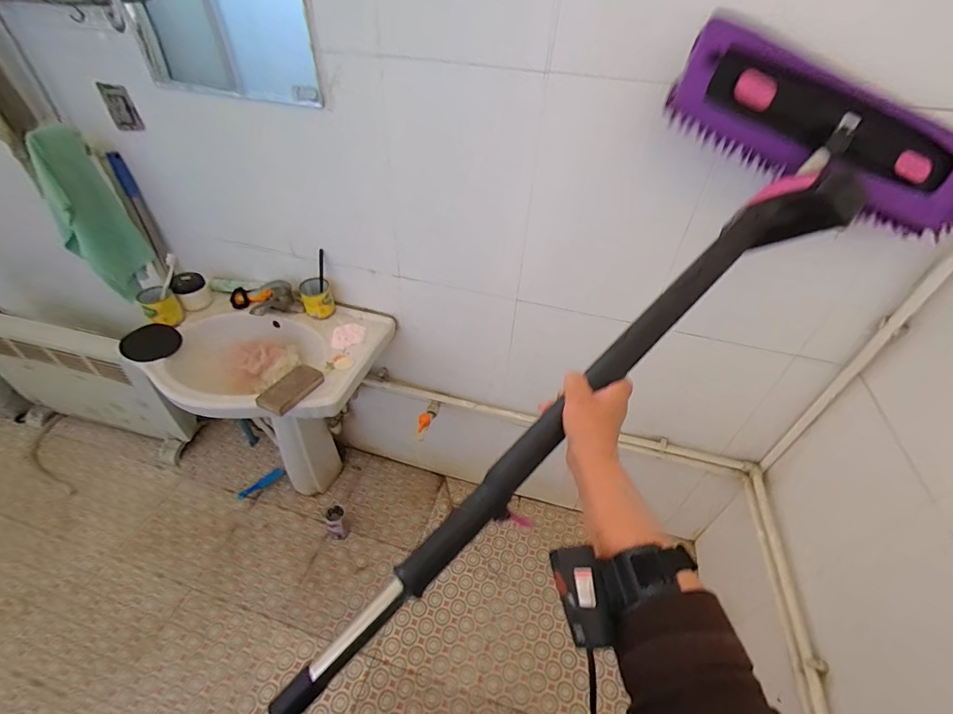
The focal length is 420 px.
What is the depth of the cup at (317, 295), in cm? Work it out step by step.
Opposite edges: (311, 277), (323, 319)
Real size ≈ 11.6 cm
Size in pixels = sqrt((323 - 311)^2 + (319 - 277)^2) = 44 px
Distance from the camera = focal length * real size / size in pixels = 420 * 11.6 / 44 = 110.7 cm
